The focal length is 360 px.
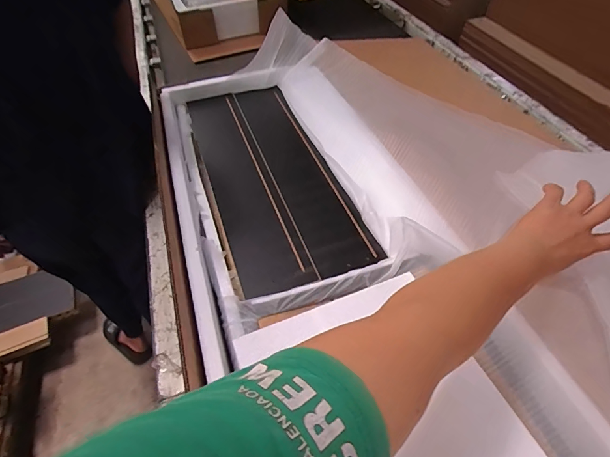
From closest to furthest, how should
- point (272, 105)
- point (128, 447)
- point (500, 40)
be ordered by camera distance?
point (128, 447) → point (272, 105) → point (500, 40)

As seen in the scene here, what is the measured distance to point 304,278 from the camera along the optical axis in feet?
1.80

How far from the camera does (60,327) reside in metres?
1.39

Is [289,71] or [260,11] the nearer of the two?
[289,71]

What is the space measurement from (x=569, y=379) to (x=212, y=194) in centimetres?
58.4

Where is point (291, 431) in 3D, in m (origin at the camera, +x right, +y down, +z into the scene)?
(-0.006, 0.090, 0.162)

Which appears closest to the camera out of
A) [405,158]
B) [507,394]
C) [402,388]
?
[402,388]

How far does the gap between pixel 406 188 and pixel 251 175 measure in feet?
0.98

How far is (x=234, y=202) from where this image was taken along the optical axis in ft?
2.23

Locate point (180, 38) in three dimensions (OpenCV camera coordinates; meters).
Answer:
(-0.401, -0.616, 1.178)

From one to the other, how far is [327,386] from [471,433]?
10.73 inches

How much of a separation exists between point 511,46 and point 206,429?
5.527 feet

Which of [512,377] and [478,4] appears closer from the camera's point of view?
[512,377]

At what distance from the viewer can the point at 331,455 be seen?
165 millimetres

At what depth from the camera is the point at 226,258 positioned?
1.845ft

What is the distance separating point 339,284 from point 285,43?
0.63m

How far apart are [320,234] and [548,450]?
38.8 cm

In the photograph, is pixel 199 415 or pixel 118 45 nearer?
pixel 199 415

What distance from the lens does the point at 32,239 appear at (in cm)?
88.0

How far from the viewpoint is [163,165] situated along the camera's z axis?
62.4cm

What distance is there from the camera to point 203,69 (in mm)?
1157

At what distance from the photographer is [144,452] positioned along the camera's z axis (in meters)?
0.13

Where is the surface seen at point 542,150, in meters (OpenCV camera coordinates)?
(0.441, -0.146, 0.676)
